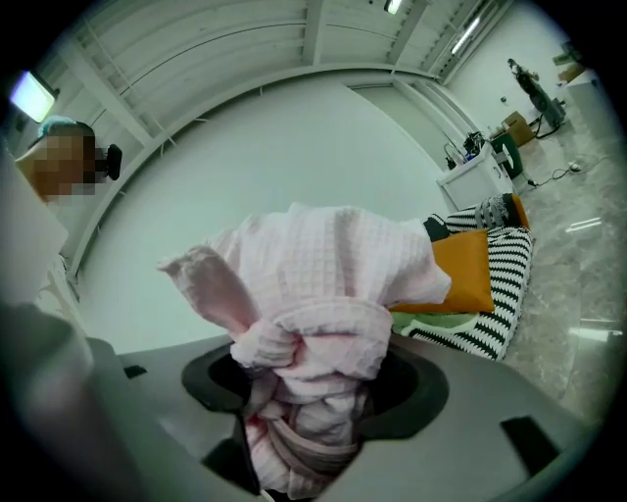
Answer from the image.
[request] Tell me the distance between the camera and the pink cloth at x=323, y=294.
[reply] 2.6 inches
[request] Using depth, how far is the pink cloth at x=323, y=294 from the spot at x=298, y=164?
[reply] 43.6 inches
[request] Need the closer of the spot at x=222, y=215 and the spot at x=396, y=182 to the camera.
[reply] the spot at x=222, y=215
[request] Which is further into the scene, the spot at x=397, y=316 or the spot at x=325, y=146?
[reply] the spot at x=325, y=146
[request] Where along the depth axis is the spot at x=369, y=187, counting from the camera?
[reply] 39.0 inches
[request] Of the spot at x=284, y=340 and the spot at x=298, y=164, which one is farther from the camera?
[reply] the spot at x=298, y=164
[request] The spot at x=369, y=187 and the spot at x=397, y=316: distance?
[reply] 34.0 inches
